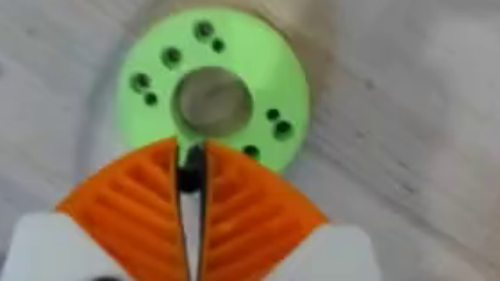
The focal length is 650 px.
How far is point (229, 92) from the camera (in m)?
0.316
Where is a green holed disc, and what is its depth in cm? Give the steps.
Pixel: (209, 97)
Edges: (120, 71), (308, 96)
Apparent span = √((308 - 120)² + (96 - 71)²) = 190 px
True span ≈ 8.7 cm
Distance from the camera = focal length × true span / apparent span = 650 × 8.7 / 190 = 29.8 cm
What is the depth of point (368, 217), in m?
0.327
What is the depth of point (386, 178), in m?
0.321
